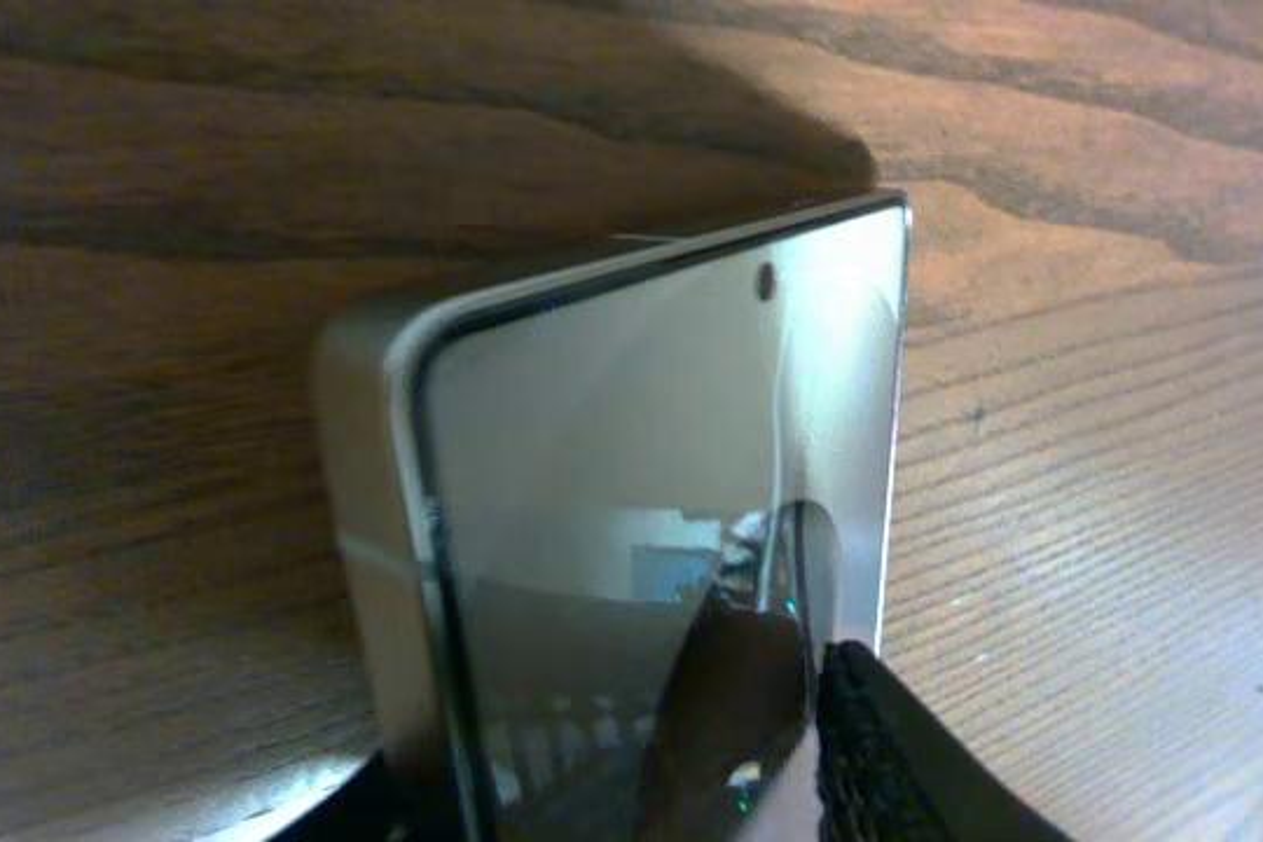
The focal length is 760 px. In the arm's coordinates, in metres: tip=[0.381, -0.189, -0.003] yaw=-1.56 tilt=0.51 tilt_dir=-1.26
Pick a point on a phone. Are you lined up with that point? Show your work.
Phone: at (606, 419)
Spot straight below the gripper: (644, 690)
Offset right in the image ~ -0.012 m
Offset up in the image ~ 0.041 m
Image right, in the arm's axes = (cos(yaw), sin(yaw)) = (cos(-1.56), sin(-1.56)) = (0.011, -1.000)
Image up, in the arm's axes = (-sin(yaw), cos(yaw)) = (1.000, 0.011)
Move = offset right * image right + offset up * image up = -0.012 * (0.011, -1.000) + 0.041 * (1.000, 0.011) = (0.041, 0.012) m
New position = tip + move = (0.381, -0.189) + (0.041, 0.012) = (0.422, -0.177) m
Length of the move = sqrt(0.041**2 + 0.012**2) = 0.043 m
Lined up (within 0.02 m)? 0.043 >= 0.02, so no
